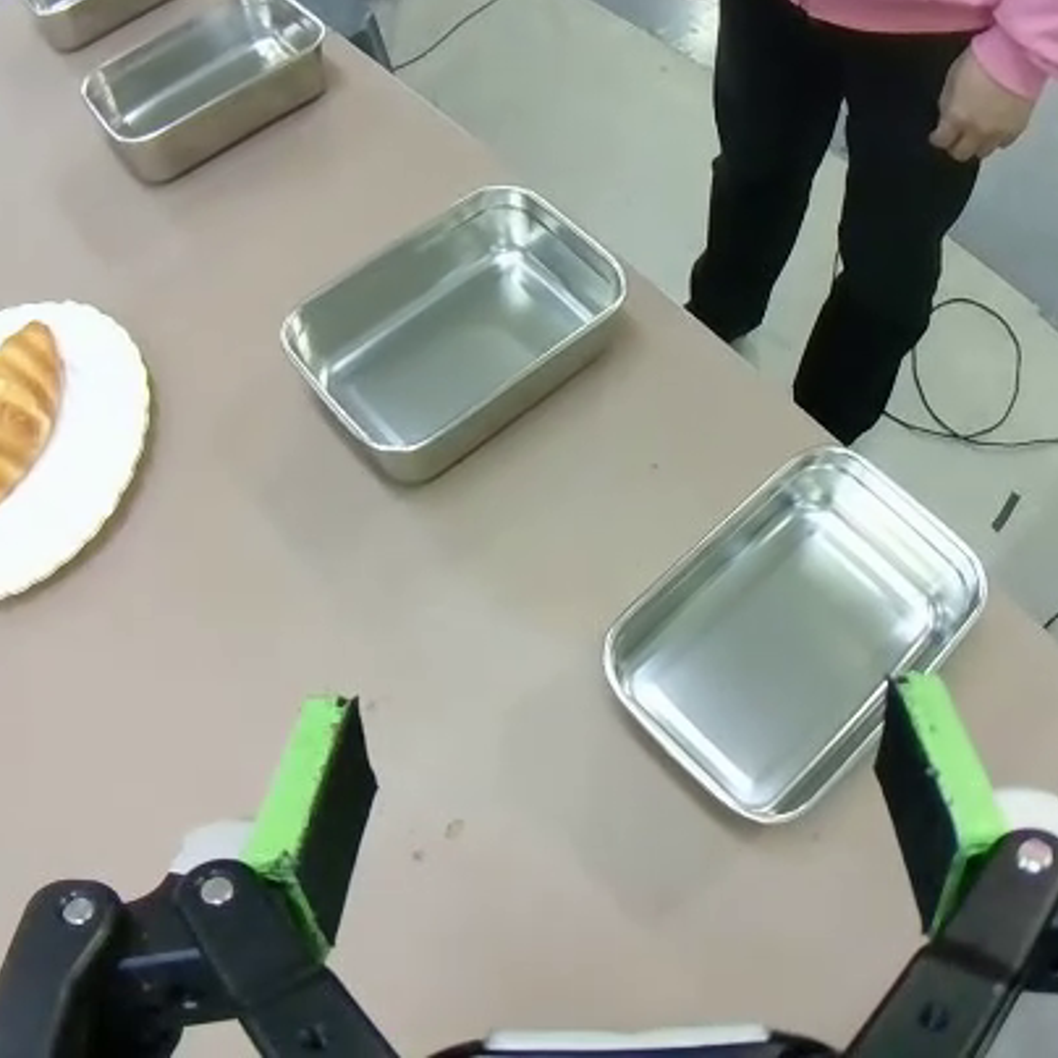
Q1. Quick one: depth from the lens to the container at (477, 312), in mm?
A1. 603 millimetres

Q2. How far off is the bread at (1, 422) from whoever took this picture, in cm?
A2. 51.1 centimetres

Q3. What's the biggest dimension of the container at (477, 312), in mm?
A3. 189 millimetres

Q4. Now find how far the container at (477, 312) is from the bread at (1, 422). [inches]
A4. 12.4 inches

